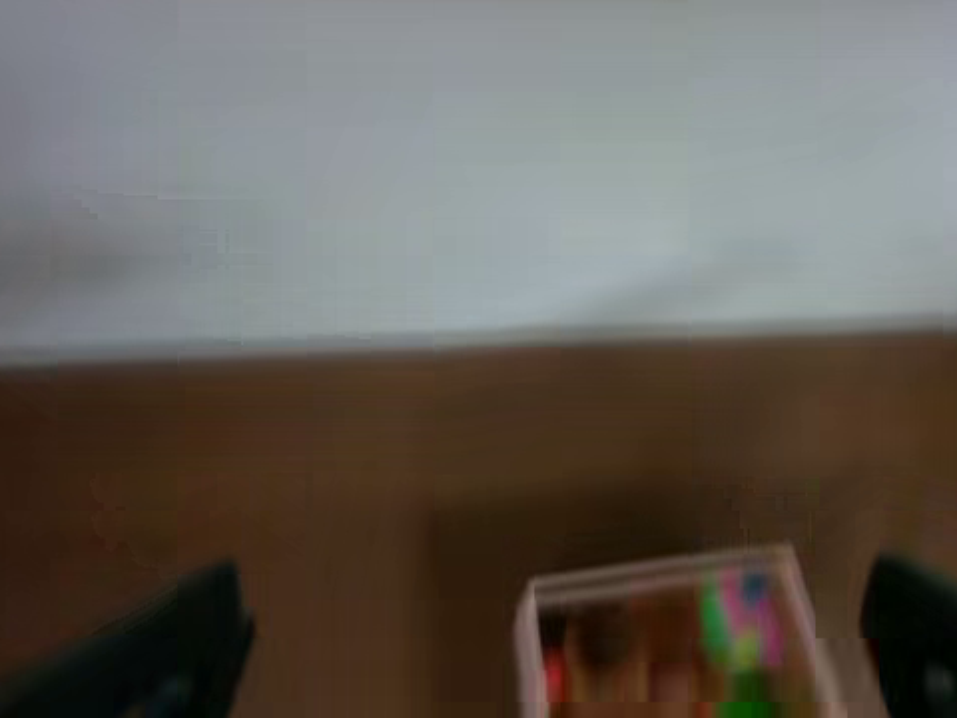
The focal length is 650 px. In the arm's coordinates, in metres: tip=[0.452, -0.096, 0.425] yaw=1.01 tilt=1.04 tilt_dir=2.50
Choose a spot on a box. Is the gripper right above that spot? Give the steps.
Box: at (615, 585)
Spot straight below the gripper: below the image
Offset right in the image ≈ 0.084 m
Offset up in the image ≈ 0.088 m
Image right, in the arm's axes = (cos(yaw), sin(yaw)) = (cos(1.01), sin(1.01)) = (0.532, 0.847)
Image up, in the arm's axes = (-sin(yaw), cos(yaw)) = (-0.847, 0.532)
Move = offset right × image right + offset up × image up = 0.084 × (0.532, 0.847) + 0.088 × (-0.847, 0.532) = (-0.030, 0.118) m
New position = tip + move = (0.452, -0.096) + (-0.030, 0.118) = (0.422, 0.022) m
Distance to move = √((-0.030)² + 0.118²) = 0.122 m
Lined up (within 0.02 m)? 0.122 ≥ 0.02, so no
